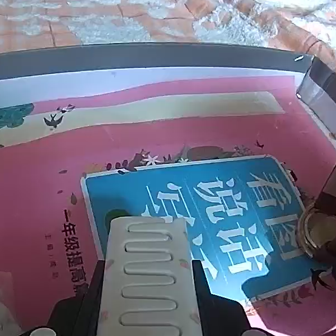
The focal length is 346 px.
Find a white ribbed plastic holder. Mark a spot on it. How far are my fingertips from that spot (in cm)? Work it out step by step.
Where the fingertips would meet: pixel (145, 280), depth ~ 13.1 cm
White ribbed plastic holder: pixel (153, 309), depth ~ 8.4 cm
Forward = object depth - fingertip depth = 8.4 - 13.1 = -4.7 cm
Right of the fingertips ~ 0.2 cm
Down from the fingertips ~ -0.4 cm
Distance = sqrt(forward**2 + right**2 + down**2) = sqrt((-4.7)**2 + 0.2**2 + (-0.4)**2) = 4.7 cm
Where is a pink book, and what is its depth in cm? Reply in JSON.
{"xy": [13, 192], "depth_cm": 16.3}
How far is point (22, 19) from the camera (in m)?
0.280
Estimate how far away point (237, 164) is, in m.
0.197
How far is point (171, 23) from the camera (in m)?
0.310
